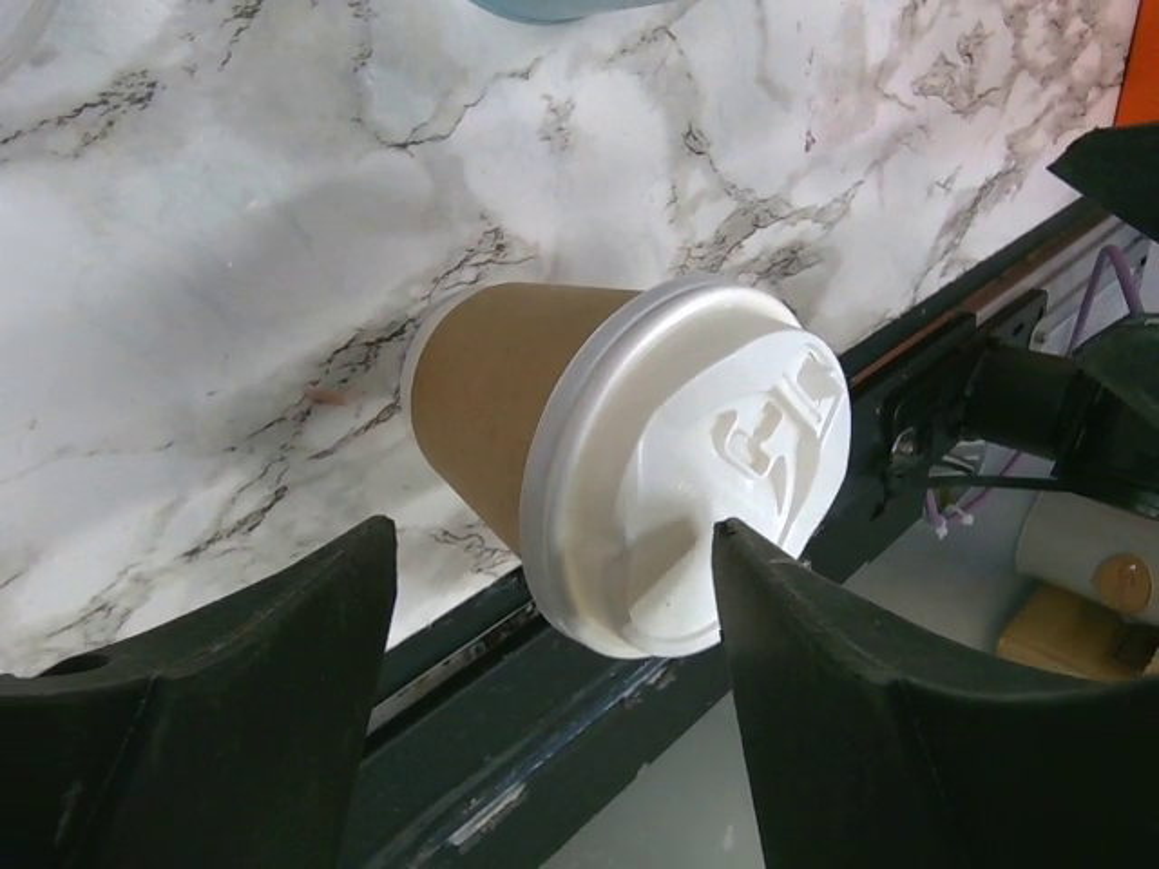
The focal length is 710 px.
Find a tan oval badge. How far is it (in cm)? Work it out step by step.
Position in the image: (1120, 578)
Edges: (1124, 554), (1124, 612)
Apparent size = 612 − 554 = 58 px
True size ≈ 5.1 cm
Depth = focal length × true size / apparent size = 710 × 5.1 / 58 = 62.4 cm
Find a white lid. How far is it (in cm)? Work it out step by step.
Position in the image: (698, 415)
Edges: (571, 634), (783, 306)
Apparent size = √((783 − 571)² + (634 − 306)²) = 391 px
True size ≈ 8.4 cm
Depth = focal length × true size / apparent size = 710 × 8.4 / 391 = 15.3 cm
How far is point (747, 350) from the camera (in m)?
0.139
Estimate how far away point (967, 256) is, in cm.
41.8
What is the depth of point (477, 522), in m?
0.243
